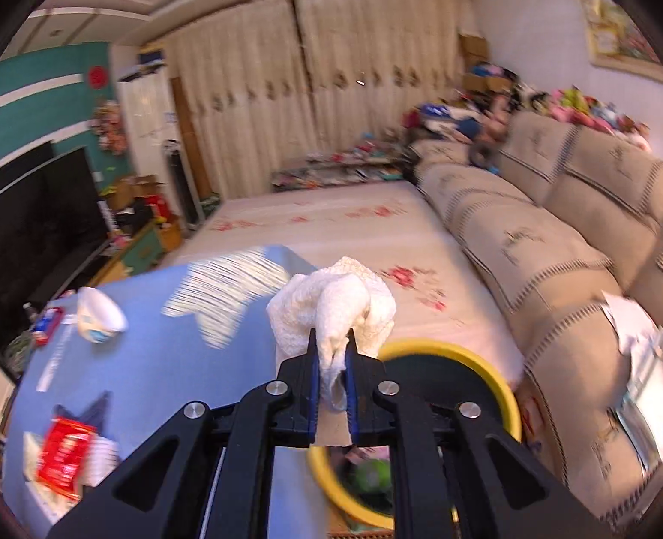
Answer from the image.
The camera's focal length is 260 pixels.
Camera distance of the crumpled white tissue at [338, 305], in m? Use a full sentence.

The crumpled white tissue at [338, 305] sits 0.112m from the camera.

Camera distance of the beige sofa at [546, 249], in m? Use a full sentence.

The beige sofa at [546, 249] sits 0.712m from the camera.

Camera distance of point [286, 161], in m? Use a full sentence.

Point [286, 161] sits 2.550m from the camera.

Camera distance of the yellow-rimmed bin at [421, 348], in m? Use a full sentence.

The yellow-rimmed bin at [421, 348] sits 0.308m from the camera.

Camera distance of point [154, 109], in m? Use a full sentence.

Point [154, 109] sits 1.709m from the camera.

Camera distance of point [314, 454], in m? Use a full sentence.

Point [314, 454] sits 0.213m from the camera.

